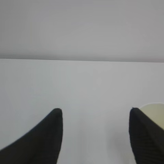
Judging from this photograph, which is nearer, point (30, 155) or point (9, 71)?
point (30, 155)

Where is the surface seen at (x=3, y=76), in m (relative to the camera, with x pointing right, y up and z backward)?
(-0.208, 0.015, -0.468)

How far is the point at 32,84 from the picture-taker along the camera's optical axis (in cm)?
44.5

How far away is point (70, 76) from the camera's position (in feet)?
1.543

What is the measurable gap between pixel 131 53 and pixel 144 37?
0.066 meters

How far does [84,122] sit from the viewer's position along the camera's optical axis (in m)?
0.357

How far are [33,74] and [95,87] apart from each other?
0.178 metres

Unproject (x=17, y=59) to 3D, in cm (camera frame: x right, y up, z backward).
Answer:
(-20.8, 7.3, -55.5)

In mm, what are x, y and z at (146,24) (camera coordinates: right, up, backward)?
(176, 158, -447)

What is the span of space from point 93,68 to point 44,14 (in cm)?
19.6

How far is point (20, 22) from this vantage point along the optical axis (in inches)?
18.16

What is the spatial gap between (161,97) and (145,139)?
364mm

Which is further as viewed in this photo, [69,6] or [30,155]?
[69,6]

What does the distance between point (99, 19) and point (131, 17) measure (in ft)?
0.276

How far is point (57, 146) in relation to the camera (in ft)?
0.338

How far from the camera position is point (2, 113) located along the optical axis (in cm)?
37.6

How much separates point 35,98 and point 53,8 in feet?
0.746

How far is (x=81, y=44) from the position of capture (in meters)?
0.503

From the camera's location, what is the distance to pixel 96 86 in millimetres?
439

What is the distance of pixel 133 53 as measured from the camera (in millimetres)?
520
